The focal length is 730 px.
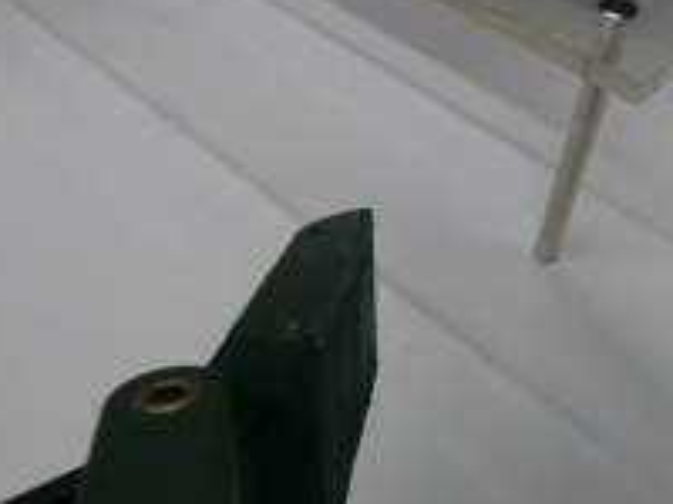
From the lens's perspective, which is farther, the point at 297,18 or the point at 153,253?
the point at 297,18

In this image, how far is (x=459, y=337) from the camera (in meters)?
0.17

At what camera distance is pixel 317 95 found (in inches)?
8.72

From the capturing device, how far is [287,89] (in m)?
0.23

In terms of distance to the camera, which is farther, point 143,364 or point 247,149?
point 247,149

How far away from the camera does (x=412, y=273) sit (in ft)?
0.60

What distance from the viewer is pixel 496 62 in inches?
8.54

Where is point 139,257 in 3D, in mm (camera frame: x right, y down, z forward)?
(-49, 1, 201)

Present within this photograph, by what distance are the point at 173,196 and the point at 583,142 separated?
0.372 feet

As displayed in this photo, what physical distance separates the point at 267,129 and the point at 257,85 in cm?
1.9

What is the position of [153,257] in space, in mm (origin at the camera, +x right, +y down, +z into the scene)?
(-46, 1, 200)

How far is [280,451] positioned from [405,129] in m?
0.15

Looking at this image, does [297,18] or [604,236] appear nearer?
[604,236]

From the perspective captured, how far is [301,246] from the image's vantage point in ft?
0.30

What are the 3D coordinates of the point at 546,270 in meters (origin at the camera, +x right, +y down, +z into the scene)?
(0.052, 0.005, 0.176)

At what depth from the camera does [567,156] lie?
0.15 m

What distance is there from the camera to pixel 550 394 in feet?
0.52

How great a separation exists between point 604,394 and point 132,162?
0.14 metres

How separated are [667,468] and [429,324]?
0.06 metres

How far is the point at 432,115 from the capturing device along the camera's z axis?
0.687ft

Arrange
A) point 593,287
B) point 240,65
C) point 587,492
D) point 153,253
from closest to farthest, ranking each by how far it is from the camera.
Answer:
point 587,492 → point 593,287 → point 153,253 → point 240,65

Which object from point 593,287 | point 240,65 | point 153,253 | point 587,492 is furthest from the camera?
point 240,65
